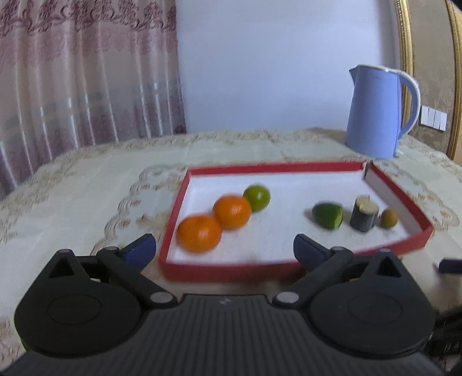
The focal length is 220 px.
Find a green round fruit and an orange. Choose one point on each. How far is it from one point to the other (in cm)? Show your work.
Green round fruit: pixel (257, 195), depth ≈ 26.3 cm
Orange: pixel (231, 210), depth ≈ 23.0 cm
Gap in the image plane ≈ 3.6 cm
Depth gap = 26.3 − 23.0 = 3.3 cm
Straight-line distance = √(gap in the image plane² + depth gap²) = √(3.6² + 3.3²) = 4.9 cm
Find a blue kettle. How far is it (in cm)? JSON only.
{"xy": [374, 131], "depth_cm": 42.2}
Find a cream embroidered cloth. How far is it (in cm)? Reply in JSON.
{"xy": [98, 197], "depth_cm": 32.8}
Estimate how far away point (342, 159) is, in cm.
43.0
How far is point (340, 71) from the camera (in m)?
0.88
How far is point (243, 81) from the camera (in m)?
1.09
